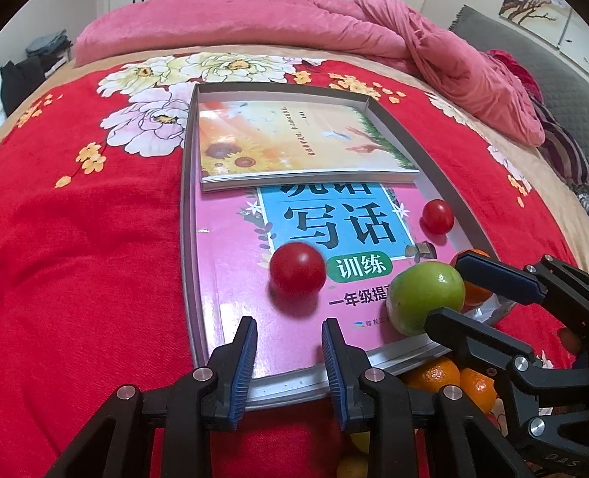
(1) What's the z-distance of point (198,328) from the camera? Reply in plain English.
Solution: Point (198,328) sits about 11.2 cm away.
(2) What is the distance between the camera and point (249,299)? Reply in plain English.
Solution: About 14.1 cm from the camera.
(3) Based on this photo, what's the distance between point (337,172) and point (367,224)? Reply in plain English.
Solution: The distance is about 4.9 cm.
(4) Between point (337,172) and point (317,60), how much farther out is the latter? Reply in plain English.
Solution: 18.6 cm, approximately.
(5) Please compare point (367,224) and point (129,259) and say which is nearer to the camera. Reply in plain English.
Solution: The nearer one is point (129,259).
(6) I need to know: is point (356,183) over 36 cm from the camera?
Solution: no
